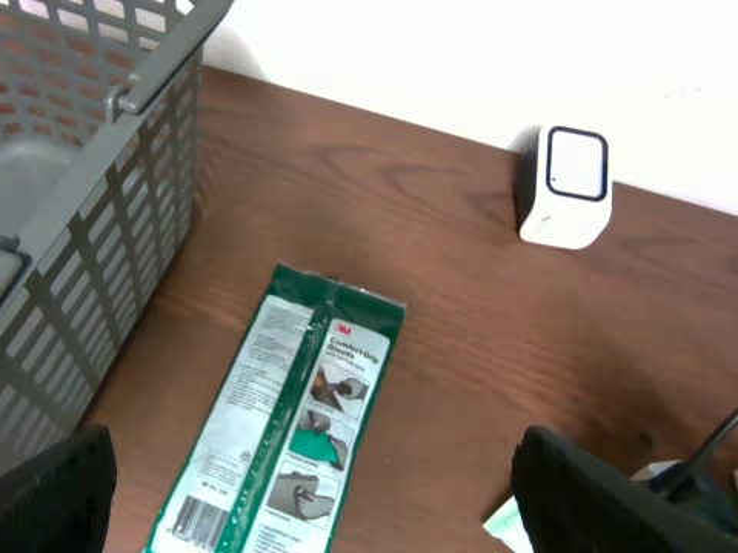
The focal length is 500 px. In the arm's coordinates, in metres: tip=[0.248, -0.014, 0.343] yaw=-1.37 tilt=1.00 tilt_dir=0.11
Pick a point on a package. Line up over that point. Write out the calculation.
Package: at (262, 486)
Spot straight below the gripper: (241, 544)
Gap right in the picture ≈ 0.013 m
Gap up in the picture ≈ 0.042 m
Picture right, in the arm's axes = (cos(yaw), sin(yaw)) = (cos(-1.37), sin(-1.37)) = (0.199, -0.980)
Picture up, in the arm's axes = (-sin(yaw), cos(yaw)) = (0.980, 0.199)
Move = gap right × picture right + gap up × picture up = 0.013 × (0.199, -0.980) + 0.042 × (0.980, 0.199) = (0.044, -0.004) m
Goal = tip + move = (0.248, -0.014) + (0.044, -0.004) = (0.292, -0.018) m
Length of the move = √(0.044² + (-0.004)²) = 0.044 m
Lined up before moving (within 0.02 m)? 0.044 ≥ 0.02, so no
